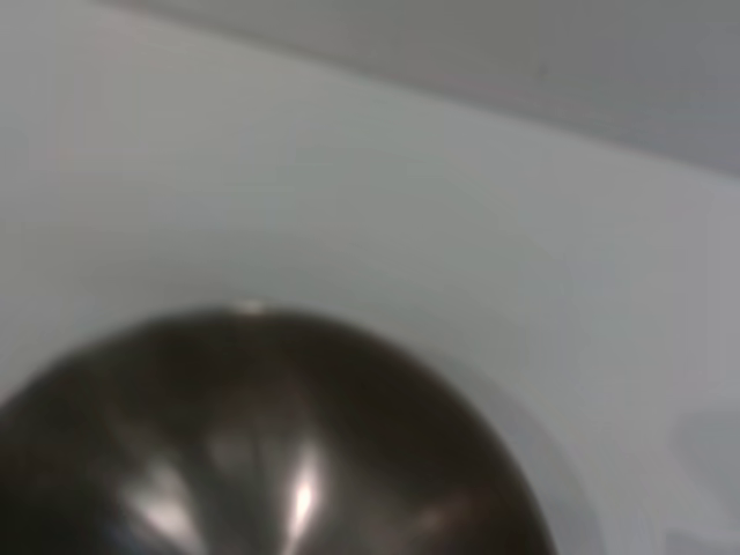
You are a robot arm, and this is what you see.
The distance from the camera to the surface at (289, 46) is 44 centimetres.
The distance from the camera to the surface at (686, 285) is 35 centimetres.
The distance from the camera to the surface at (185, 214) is 38 centimetres.
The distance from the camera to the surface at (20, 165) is 40 centimetres.
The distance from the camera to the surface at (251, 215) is 38 centimetres.
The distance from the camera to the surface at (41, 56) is 44 centimetres.
